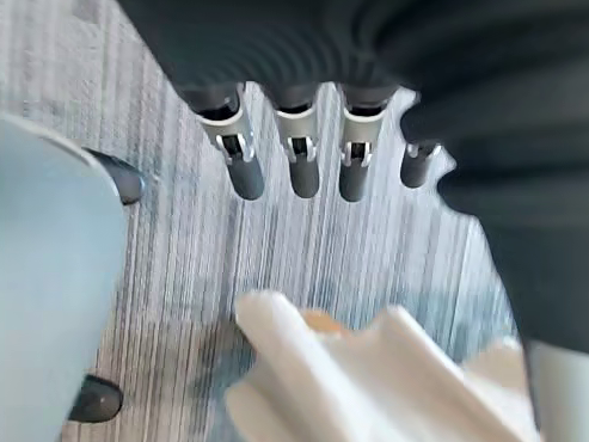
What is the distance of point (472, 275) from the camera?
798 mm

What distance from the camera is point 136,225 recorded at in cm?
56.8

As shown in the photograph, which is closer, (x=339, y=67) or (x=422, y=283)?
(x=339, y=67)

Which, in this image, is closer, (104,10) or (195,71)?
(195,71)

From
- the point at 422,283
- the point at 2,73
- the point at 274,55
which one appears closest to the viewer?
the point at 274,55

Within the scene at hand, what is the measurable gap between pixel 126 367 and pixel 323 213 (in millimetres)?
410

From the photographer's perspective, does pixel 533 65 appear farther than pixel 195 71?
No

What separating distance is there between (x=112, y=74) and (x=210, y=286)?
0.340 meters

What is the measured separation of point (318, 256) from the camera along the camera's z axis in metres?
0.673

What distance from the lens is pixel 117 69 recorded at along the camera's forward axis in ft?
1.788

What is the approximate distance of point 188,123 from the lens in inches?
22.94

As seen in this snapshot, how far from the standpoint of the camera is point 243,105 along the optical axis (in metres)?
0.133

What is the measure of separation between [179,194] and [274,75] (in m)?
0.528

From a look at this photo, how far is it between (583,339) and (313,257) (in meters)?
0.613

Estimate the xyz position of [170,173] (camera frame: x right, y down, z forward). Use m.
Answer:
(-0.189, -0.071, 0.578)

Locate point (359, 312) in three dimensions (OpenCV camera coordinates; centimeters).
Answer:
(13.1, 18.6, 71.4)

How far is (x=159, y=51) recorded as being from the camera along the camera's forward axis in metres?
0.084

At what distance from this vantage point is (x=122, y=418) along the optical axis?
57.6cm

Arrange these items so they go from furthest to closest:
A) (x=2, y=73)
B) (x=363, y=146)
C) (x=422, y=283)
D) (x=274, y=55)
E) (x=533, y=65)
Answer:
1. (x=422, y=283)
2. (x=2, y=73)
3. (x=363, y=146)
4. (x=274, y=55)
5. (x=533, y=65)

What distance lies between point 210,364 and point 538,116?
0.650 meters

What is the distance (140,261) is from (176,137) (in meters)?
0.196

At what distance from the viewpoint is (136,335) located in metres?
0.577

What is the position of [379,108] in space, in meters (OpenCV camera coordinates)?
(0.031, -0.041, 0.133)
